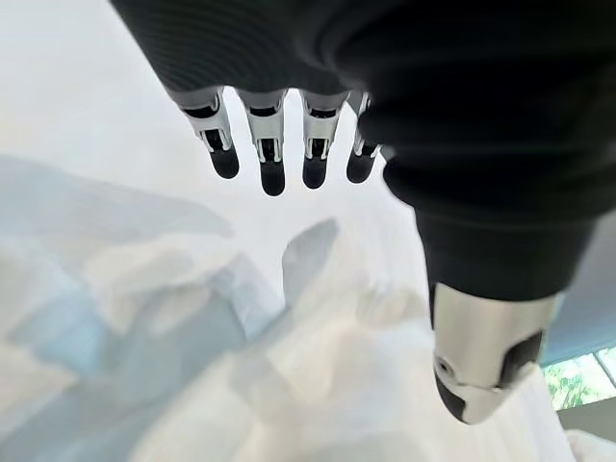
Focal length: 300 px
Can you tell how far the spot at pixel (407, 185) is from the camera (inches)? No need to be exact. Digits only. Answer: 3
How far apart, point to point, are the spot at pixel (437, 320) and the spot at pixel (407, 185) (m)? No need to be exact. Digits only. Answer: 0.04
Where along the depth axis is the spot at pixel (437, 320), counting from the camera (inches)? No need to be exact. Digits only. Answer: 3
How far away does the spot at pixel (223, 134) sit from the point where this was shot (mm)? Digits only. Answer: 146
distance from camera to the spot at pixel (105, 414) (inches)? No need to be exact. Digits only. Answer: 8
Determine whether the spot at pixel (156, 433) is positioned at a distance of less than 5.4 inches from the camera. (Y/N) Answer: N.
